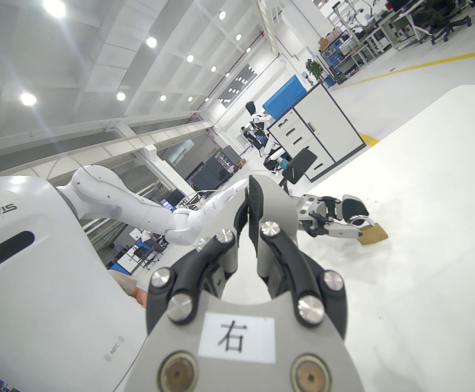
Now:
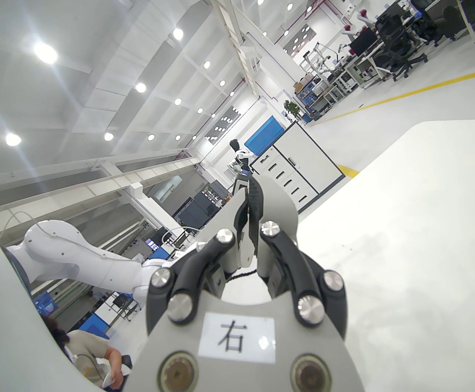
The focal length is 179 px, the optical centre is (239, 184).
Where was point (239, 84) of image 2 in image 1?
[256, 38]
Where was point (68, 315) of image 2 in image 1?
hidden
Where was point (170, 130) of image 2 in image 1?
[182, 91]
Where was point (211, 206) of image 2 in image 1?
[223, 171]
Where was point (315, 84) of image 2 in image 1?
[343, 41]
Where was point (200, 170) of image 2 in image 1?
[212, 135]
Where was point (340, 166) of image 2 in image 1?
[362, 135]
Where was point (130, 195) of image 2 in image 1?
[144, 157]
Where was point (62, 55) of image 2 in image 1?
[70, 7]
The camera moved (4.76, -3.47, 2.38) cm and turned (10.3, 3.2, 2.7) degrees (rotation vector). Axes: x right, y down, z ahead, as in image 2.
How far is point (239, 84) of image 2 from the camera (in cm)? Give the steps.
Same point in image 1: (256, 38)
Lens distortion: small
Without the rotation = (256, 38) rotated by (-10.3, -3.2, -2.7) degrees = (239, 85)
Shift in y = 85 - 84 = 1 px, too small to triangulate
Depth ≈ 616.1 cm
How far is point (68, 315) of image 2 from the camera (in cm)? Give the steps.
Same point in image 1: hidden, so can't triangulate
Depth ≈ 404.5 cm
